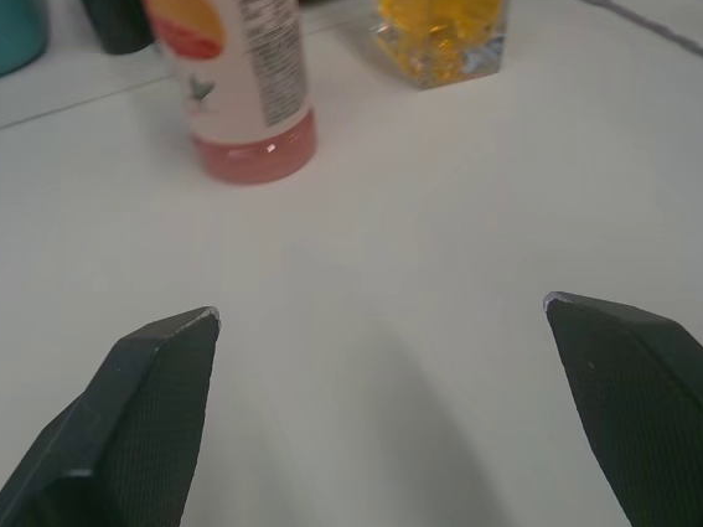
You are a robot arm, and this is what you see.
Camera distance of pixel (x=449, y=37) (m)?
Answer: That's 0.268 m.
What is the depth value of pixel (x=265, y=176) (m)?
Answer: Close to 0.226 m.
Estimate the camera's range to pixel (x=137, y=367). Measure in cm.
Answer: Depth: 6.7 cm.
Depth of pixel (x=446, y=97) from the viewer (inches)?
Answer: Estimated at 10.5 in.
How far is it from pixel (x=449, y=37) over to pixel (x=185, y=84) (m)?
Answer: It comes to 0.146 m.
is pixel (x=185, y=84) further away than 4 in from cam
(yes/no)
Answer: Yes
